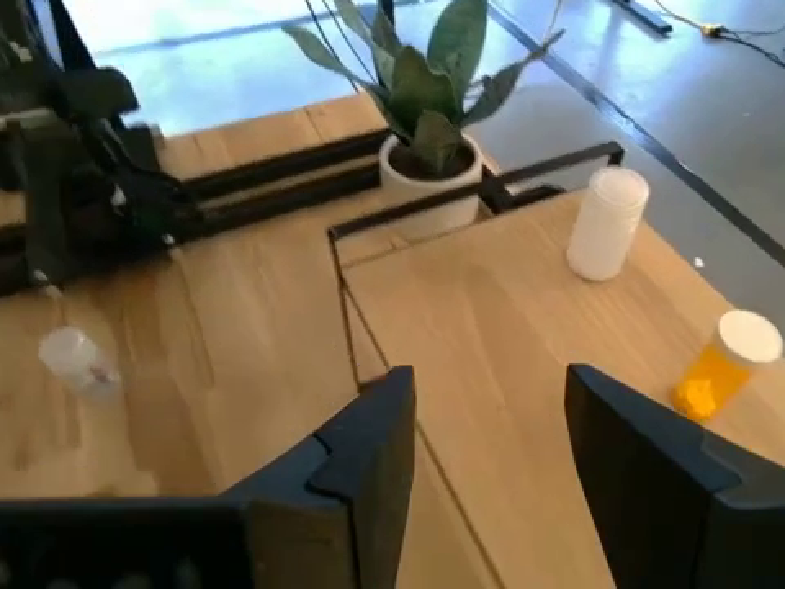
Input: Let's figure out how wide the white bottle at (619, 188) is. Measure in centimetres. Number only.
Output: 3.1
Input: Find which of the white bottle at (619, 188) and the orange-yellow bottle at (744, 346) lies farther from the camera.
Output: white bottle
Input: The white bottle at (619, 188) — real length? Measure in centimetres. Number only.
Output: 6.6
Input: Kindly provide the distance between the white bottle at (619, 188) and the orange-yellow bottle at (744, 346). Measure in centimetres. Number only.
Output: 10.4
